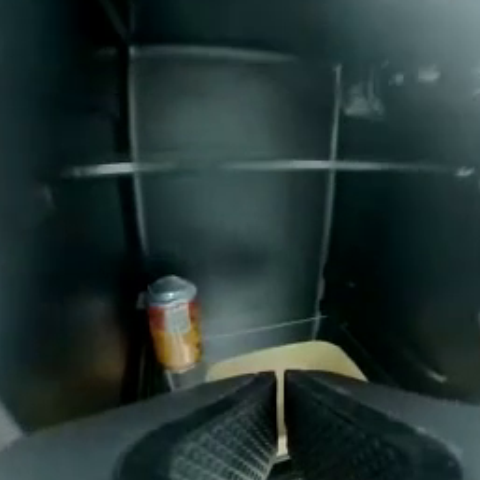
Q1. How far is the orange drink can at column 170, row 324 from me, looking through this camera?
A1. 12.0 in.

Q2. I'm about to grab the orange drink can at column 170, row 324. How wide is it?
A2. 2.3 in.

